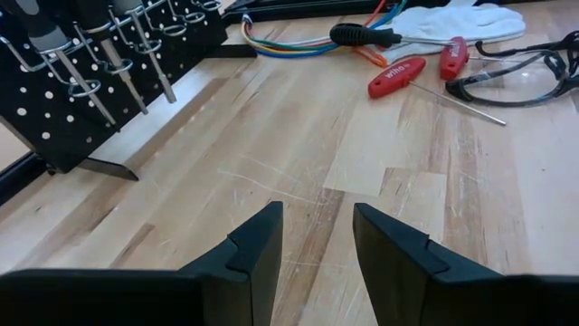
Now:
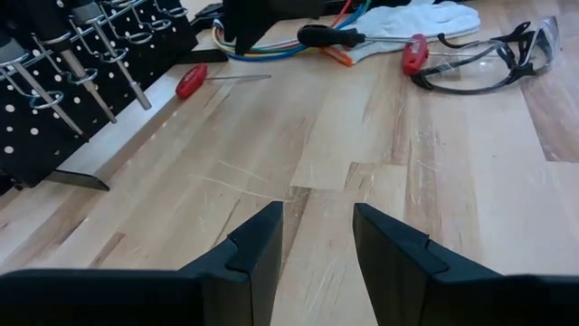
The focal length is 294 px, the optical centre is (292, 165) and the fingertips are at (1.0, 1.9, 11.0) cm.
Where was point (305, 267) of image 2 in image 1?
[339, 273]
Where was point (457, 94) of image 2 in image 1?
[499, 106]
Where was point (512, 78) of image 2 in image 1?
[561, 90]
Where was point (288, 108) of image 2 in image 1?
[320, 108]
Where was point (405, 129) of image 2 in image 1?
[444, 136]
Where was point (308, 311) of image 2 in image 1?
[345, 317]
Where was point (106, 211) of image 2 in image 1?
[135, 201]
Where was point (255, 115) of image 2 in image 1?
[285, 113]
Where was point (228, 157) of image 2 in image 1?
[258, 154]
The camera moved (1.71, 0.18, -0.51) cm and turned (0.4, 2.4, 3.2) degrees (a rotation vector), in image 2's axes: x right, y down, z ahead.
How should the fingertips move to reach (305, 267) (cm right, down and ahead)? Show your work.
In image 1: (339, 273)
Lens distortion: small
With the camera's turn undone = (339, 273) rotated by (-0.4, -2.4, -3.2) degrees = (333, 272)
Disparity in x = 333 - 305 = 28 px
Pixels from centre = 333 - 292 = 41 px
Depth = (focal length × move right - pixels from centre × move ahead) / disparity = (294 × 1.71 - 41 × (-0.51)) / 28 = (502.74 - (-20.91)) / 28 = 523.65 / 28 = 18.7 cm
Right of the camera = (x - centre x) × depth / focal length = (305 - 292) × 18.7 / 294 = 0.8 cm
Down from the camera = (y - centre y) × depth / focal length = (267 - 165) × 18.7 / 294 = 6.5 cm
Offset = (right, down, depth) - fingertips = (0.8, 6.5, 18.7) - (1.0, 1.9, 11.0) = (-0.2, 4.6, 7.7) cm
Between the fingers? no
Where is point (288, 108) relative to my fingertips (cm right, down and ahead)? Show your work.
In image 1: (320, 108)
Lens distortion: small
With the camera's turn undone = (320, 108) rotated by (-0.4, -2.4, -3.2) degrees = (304, 109)
Disparity in x = 304 - 288 = 16 px
Pixels from centre = 304 - 292 = 12 px
Depth = (focal length × move right - pixels from centre × move ahead) / disparity = (294 × 1.71 - 12 × (-0.51)) / 16 = (502.74 - (-6.12)) / 16 = 508.86 / 16 = 31.8 cm
Right of the camera = (x - centre x) × depth / focal length = (288 - 292) × 31.8 / 294 = -0.4 cm
Down from the camera = (y - centre y) × depth / focal length = (108 - 165) × 31.8 / 294 = -6.2 cm
Offset = (right, down, depth) - fingertips = (-0.4, -6.2, 31.8) - (1.0, 1.9, 11.0) = (-1.4, -8.1, 20.8) cm
Between the fingers? no
